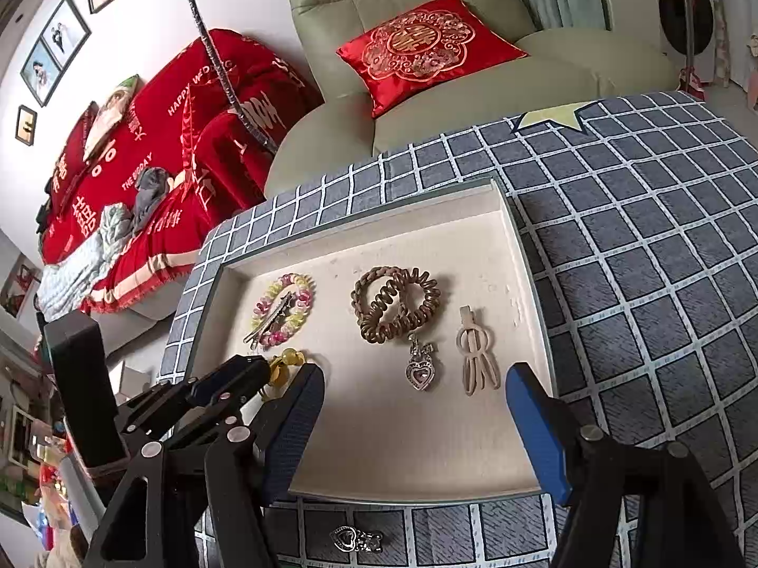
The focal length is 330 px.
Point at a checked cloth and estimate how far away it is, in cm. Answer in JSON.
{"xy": [687, 296], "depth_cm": 15.9}
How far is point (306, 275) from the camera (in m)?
0.289
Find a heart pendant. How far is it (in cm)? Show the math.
Location: (421, 372)
Edge pixels: (420, 391), (421, 344)
Apparent span = sqrt((421 - 420)^2 + (391 - 344)^2) = 47 px
Real span ≈ 3.0 cm
Depth = focal length * real span / apparent span = 330 * 3.0 / 47 = 21.1 cm
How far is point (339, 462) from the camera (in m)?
0.182
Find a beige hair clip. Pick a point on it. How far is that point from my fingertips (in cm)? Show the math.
Where the fingertips would meet: at (416, 375), depth ≈ 12.9 cm
Beige hair clip: at (478, 354), depth ≈ 19.2 cm
Forward = object depth - fingertip depth = 19.2 - 12.9 = 6.3 cm
Right of the fingertips ≈ 3.8 cm
Down from the fingertips ≈ 0.5 cm
Distance = sqrt(forward^2 + right^2 + down^2) = sqrt(6.3^2 + 3.8^2 + 0.5^2) = 7.4 cm
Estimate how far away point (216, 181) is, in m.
0.731
